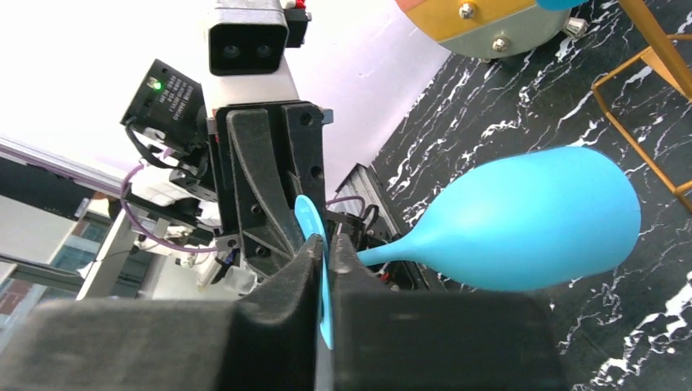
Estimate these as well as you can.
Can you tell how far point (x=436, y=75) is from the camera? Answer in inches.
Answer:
Roughly 29.2 in.
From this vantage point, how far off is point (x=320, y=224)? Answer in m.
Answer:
Roughly 0.170 m.
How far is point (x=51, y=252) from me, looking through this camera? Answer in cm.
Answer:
Roughly 269.9 cm.
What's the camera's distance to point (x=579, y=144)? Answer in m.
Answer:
Roughly 0.417 m.
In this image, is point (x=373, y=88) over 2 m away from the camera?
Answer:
No.
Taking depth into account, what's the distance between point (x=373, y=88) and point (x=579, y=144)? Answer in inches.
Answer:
Roughly 17.5 in.
